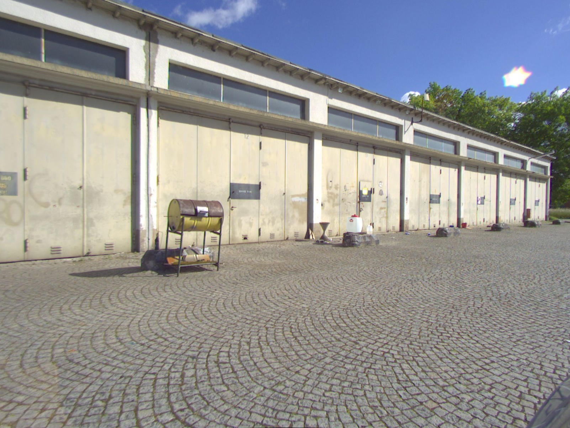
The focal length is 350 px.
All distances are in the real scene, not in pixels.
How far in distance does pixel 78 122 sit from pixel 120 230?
2.54 meters

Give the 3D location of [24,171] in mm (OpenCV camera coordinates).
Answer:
(-5409, -853, 7348)

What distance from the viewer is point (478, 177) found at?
2179 centimetres

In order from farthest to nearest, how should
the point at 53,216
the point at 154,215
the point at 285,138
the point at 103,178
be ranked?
the point at 285,138 → the point at 154,215 → the point at 103,178 → the point at 53,216

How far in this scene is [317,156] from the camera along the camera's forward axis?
1262 cm

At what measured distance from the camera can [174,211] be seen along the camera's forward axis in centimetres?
650

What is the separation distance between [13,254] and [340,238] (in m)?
8.93

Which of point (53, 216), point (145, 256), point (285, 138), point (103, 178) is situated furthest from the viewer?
point (285, 138)

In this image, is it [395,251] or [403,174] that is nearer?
[395,251]

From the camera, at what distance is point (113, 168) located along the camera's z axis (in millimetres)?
8466

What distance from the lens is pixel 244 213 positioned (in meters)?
10.9

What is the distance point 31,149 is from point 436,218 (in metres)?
17.5

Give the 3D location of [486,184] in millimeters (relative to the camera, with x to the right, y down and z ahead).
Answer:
(12930, -1818, 22640)

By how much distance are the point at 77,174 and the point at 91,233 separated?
1319 millimetres

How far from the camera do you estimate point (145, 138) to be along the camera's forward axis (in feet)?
28.7

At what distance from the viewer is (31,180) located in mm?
7422

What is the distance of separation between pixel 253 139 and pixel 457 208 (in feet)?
46.7

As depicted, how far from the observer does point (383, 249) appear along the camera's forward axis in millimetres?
9928

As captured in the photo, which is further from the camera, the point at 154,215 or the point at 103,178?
the point at 154,215

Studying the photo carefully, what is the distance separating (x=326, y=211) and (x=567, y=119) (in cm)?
3405

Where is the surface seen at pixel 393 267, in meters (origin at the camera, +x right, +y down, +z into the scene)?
(2.28, 1.07, 7.41)

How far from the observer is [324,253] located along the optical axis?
30.2 ft
